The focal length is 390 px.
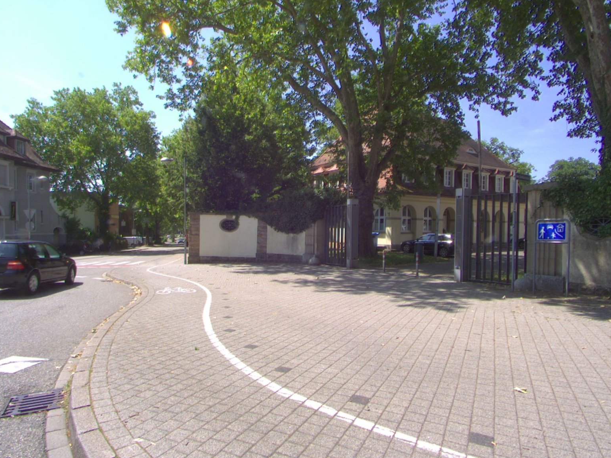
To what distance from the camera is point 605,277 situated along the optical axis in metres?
10.0

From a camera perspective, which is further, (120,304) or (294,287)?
(294,287)

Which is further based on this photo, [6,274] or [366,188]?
[366,188]

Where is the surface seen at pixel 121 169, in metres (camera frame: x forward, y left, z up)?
(40.74, 19.83, 6.18)

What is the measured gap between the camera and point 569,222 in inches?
398

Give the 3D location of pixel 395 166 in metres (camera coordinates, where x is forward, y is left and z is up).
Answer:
(25.04, -5.63, 3.76)

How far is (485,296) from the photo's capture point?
10.2 m

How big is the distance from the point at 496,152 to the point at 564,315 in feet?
155

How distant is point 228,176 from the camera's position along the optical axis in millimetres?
22253

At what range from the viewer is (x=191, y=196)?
24.2 m

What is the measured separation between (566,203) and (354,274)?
7.16 metres

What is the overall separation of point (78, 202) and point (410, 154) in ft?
144

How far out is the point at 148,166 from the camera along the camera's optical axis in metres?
44.0

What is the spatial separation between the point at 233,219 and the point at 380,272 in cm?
922

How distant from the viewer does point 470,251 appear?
43.8 ft

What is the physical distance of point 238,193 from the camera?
905 inches

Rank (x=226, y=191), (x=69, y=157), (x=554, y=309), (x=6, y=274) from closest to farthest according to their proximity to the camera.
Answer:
(x=554, y=309), (x=6, y=274), (x=226, y=191), (x=69, y=157)

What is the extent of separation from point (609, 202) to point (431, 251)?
16.0 meters

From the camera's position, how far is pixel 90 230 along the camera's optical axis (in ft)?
165

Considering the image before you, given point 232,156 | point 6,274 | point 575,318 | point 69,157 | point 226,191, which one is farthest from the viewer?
point 69,157

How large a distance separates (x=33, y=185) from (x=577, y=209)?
43450 millimetres

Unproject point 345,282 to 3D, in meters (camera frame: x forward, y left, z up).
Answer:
(13.01, -1.29, -1.69)

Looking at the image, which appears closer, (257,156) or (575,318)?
(575,318)
